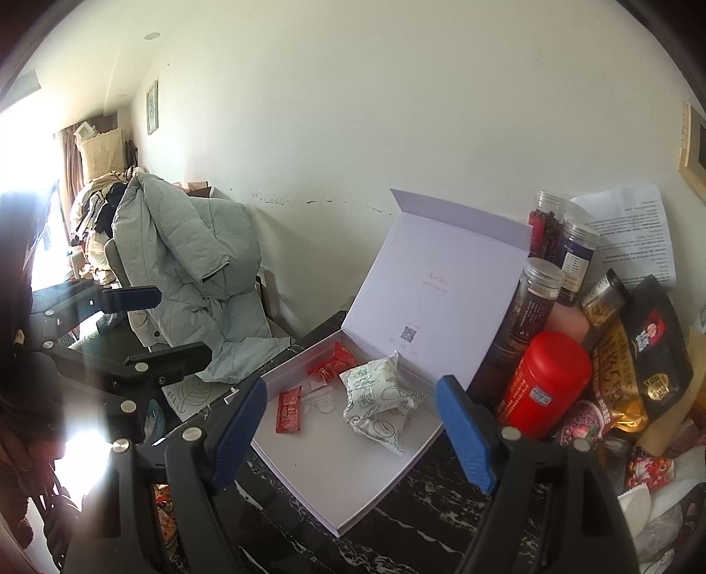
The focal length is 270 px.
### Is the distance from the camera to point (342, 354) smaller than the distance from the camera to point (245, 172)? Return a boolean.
True

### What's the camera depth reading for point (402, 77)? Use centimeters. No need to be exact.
38cm.

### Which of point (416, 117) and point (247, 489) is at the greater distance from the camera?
Point (416, 117).

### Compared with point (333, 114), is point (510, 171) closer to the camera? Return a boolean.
True

